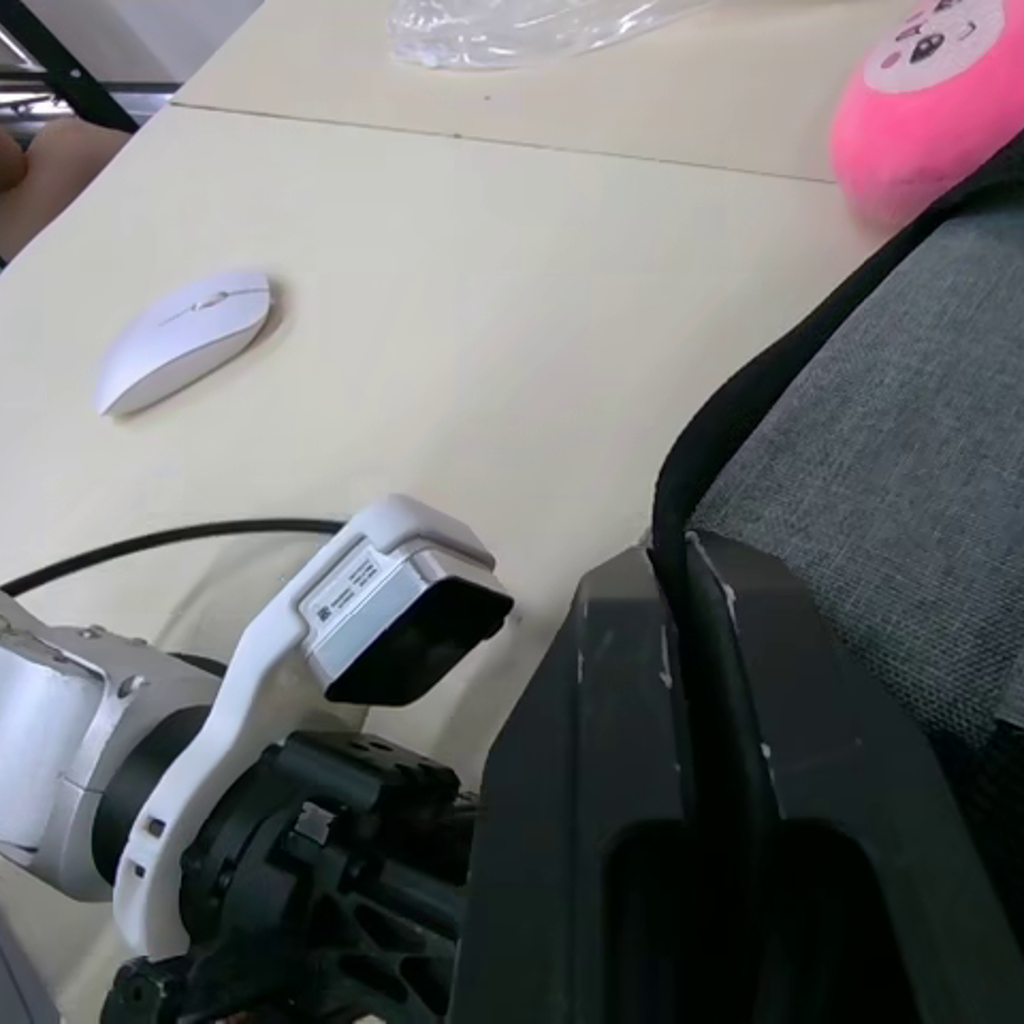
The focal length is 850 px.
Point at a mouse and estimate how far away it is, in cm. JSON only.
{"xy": [210, 321], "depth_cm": 41.2}
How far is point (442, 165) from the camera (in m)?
0.429
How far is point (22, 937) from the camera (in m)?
0.282
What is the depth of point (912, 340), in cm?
12.4
